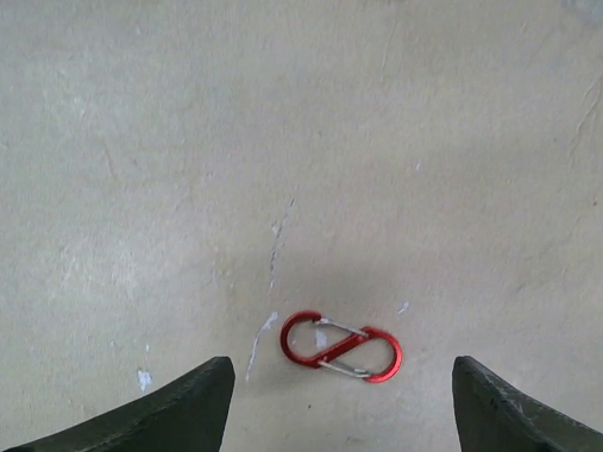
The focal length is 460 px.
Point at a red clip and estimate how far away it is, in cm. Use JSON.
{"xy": [359, 336], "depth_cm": 19.4}
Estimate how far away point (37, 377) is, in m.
0.175
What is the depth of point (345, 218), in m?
0.189
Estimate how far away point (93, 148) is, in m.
0.170
